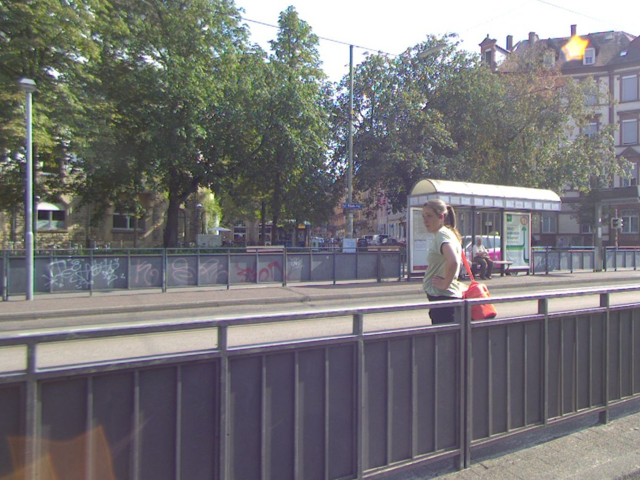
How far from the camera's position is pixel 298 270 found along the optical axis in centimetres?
1303

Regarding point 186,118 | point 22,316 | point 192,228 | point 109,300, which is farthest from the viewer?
point 192,228

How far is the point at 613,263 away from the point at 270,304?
15.8 meters

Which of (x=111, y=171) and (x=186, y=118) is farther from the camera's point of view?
(x=111, y=171)

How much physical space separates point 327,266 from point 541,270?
28.9ft

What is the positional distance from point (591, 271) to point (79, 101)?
19605mm

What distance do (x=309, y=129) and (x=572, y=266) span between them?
12486mm

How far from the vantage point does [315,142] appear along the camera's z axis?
22.0 m

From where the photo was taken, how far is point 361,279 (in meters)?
14.1

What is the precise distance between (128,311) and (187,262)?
270 centimetres

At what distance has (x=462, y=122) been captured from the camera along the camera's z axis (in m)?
26.8

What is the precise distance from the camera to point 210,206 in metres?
44.8

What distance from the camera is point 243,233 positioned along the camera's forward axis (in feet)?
240

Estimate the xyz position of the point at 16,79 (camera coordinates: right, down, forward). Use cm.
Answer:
(-548, -281, 966)

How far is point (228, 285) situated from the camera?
12.3 meters

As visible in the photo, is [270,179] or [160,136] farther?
[270,179]

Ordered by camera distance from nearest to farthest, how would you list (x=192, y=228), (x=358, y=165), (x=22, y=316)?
(x=22, y=316)
(x=358, y=165)
(x=192, y=228)

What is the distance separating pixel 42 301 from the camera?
31.8ft

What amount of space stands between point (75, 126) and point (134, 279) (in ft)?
31.4

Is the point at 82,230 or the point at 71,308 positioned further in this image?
the point at 82,230

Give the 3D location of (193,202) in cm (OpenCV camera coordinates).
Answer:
(-994, -289, 4105)

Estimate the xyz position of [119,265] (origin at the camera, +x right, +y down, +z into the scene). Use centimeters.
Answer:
(-423, 50, 1119)

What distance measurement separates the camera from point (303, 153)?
22.1 metres
